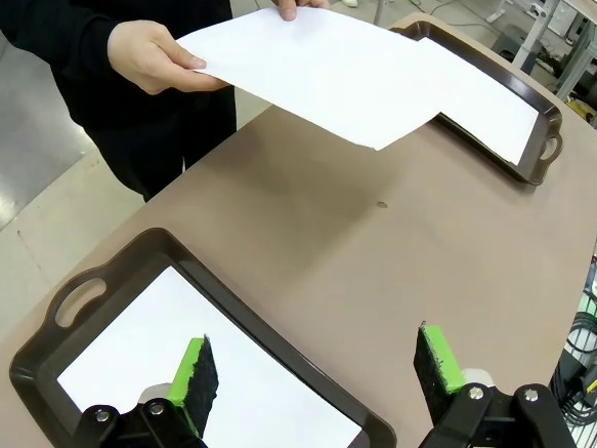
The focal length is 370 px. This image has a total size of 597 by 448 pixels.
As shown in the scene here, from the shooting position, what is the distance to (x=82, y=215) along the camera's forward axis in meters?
1.445

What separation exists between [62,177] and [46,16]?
4.805ft

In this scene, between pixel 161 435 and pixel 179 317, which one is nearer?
pixel 161 435

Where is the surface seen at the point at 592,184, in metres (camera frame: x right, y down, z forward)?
(0.605, -0.083, 0.584)

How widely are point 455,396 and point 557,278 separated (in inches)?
20.86

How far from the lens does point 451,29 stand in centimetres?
77.1

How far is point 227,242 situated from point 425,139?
1.181 ft

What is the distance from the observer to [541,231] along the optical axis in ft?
1.695

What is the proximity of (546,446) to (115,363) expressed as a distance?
16.92 inches

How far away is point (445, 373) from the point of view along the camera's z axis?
105 millimetres

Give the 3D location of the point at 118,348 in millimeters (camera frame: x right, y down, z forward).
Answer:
(-213, 147, 384)

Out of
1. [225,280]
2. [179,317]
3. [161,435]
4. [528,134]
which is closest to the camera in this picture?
[161,435]

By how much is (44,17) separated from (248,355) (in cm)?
48.6

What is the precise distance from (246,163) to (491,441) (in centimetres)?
48.3

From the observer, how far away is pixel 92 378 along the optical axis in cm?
36.3

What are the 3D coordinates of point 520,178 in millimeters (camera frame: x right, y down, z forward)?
(377, -76, 544)

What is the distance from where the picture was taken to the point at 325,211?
49.9 centimetres

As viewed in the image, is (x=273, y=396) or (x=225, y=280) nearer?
(x=273, y=396)

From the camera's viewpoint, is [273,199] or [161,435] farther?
[273,199]

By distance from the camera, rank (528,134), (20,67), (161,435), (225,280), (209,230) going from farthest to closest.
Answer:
(20,67) > (528,134) > (209,230) > (225,280) > (161,435)

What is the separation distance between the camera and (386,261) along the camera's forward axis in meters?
0.471

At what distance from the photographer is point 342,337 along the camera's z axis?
16.57 inches

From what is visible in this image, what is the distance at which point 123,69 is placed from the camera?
34.5 cm
